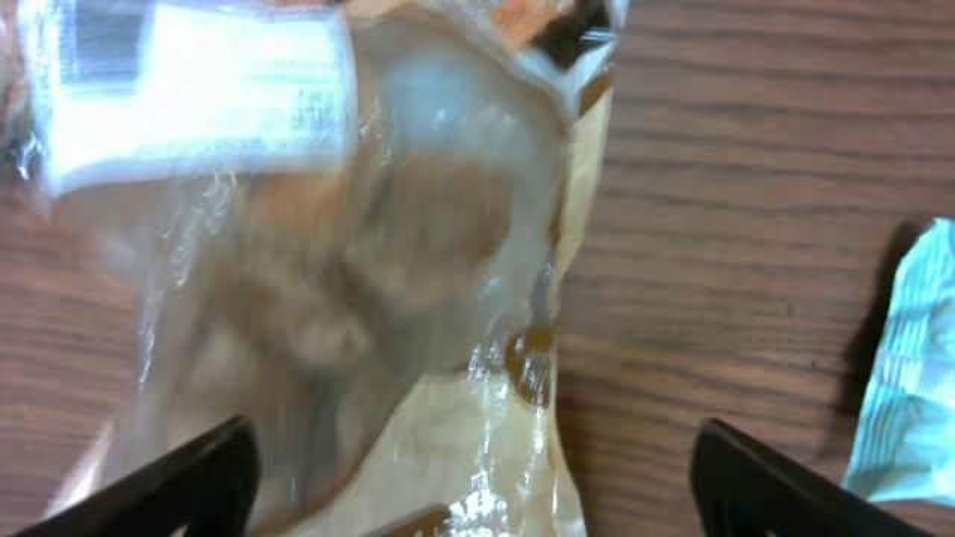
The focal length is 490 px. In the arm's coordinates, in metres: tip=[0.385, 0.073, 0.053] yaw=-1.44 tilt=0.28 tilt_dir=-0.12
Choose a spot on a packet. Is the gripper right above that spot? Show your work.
Packet: at (903, 454)
Where the gripper would land: (460, 348)
Error right in the picture: about 0.130 m
Error up in the picture: about -0.026 m
Picture right, in the arm's axes = (cos(yaw), sin(yaw)) = (cos(-1.44), sin(-1.44)) = (0.130, -0.991)
Picture up, in the arm's axes = (-sin(yaw), cos(yaw)) = (0.991, 0.130)
Move = error right * picture right + error up * picture up = 0.130 * (0.130, -0.991) + (-0.026) * (0.991, 0.130) = (-0.009, -0.132) m
Target = tip + move = (0.385, 0.073) + (-0.009, -0.132) = (0.376, -0.059) m
Distance to move = sqrt((-0.009)^2 + (-0.132)^2) = 0.132 m
Lined up (within 0.02 m)? 0.132 >= 0.02, so no
